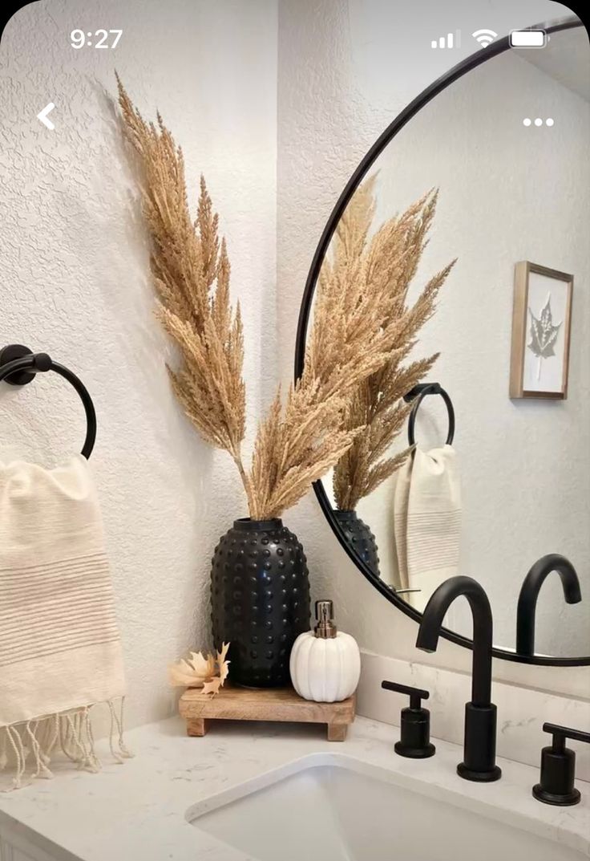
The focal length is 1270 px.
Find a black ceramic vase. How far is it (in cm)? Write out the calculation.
Location: (259, 600)
Edges: (259, 521), (259, 686)
Apparent size = 686 - 521 = 165 px
Physical size ~ 22.5 cm
Depth = focal length * physical size / apparent size = 1270 * 22.5 / 165 = 173.2 cm
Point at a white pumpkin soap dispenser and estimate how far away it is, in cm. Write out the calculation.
Location: (325, 660)
Edges: (325, 601), (326, 702)
Apparent size = sqrt((326 - 325)**2 + (702 - 601)**2) = 101 px
Physical size ~ 13.4 cm
Depth = focal length * physical size / apparent size = 1270 * 13.4 / 101 = 168.5 cm
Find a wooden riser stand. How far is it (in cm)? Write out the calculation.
Location: (263, 708)
Edges: (179, 705), (353, 714)
Apparent size = sqrt((353 - 179)**2 + (714 - 705)**2) = 174 px
Physical size ~ 23.1 cm
Depth = focal length * physical size / apparent size = 1270 * 23.1 / 174 = 168.6 cm
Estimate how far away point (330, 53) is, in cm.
182.7
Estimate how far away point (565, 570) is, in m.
1.575
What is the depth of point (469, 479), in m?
1.663
